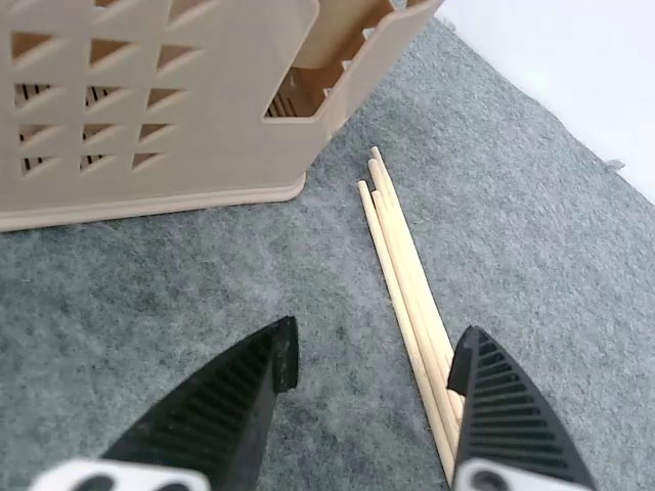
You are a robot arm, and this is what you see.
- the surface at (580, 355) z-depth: 24.7 centimeters.
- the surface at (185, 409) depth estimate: 9.1 centimeters.
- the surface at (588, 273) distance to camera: 27.9 centimeters.
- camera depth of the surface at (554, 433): 8.7 centimeters.
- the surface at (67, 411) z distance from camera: 14.9 centimeters.
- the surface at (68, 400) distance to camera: 15.1 centimeters.
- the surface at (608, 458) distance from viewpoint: 22.6 centimeters.
